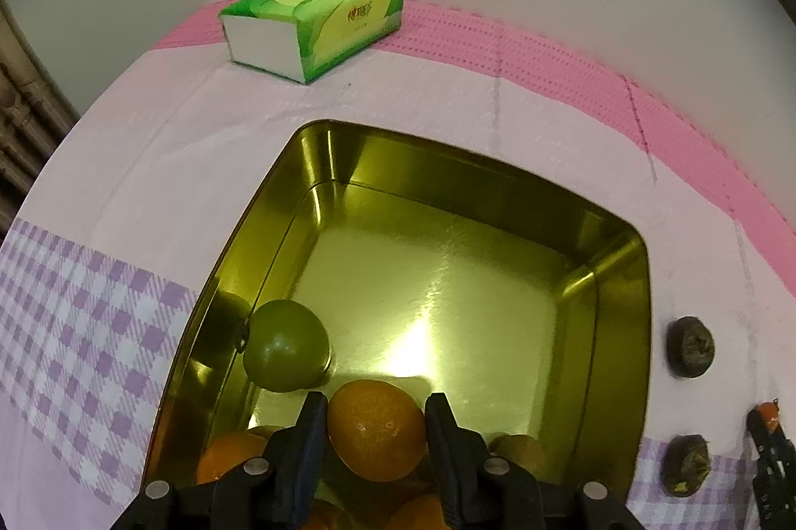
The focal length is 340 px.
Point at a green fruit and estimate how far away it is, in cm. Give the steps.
Position in the image: (289, 348)
Opposite edges: (286, 299), (286, 391)
Size in pixels = 391 - 299 = 92 px
True size ~ 3.7 cm
Depth = focal length * true size / size in pixels = 340 * 3.7 / 92 = 13.7 cm
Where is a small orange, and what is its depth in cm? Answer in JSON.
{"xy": [374, 422], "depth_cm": 10.9}
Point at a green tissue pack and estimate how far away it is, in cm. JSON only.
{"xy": [323, 27], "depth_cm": 17.5}
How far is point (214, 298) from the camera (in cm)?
11.7
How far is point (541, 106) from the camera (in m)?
0.213
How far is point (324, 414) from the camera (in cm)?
11.2
